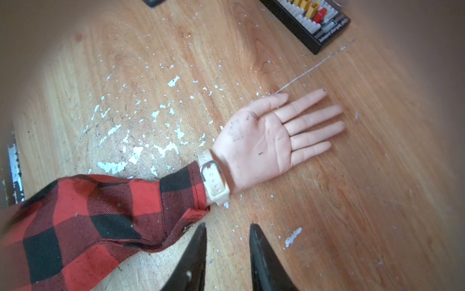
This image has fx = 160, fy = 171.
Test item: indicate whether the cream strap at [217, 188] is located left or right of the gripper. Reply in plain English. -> Left, as far as I can tell.
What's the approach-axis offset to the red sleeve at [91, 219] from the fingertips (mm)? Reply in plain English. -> 37 millimeters in the pointing direction.
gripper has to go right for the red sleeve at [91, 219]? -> no
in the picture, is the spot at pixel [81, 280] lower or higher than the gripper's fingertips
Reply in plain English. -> The spot at pixel [81, 280] is lower in the picture.
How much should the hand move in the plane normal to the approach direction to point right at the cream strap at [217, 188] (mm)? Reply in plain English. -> Go 11 millimeters to the left and 20 millimeters down.
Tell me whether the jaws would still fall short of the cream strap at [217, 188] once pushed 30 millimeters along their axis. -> yes
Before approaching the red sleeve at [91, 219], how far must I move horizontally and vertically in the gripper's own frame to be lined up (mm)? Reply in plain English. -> The alignment correction needed for the red sleeve at [91, 219] in the gripper frame is 122 millimeters to the left and 34 millimeters down.
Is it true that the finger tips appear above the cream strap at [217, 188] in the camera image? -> No.
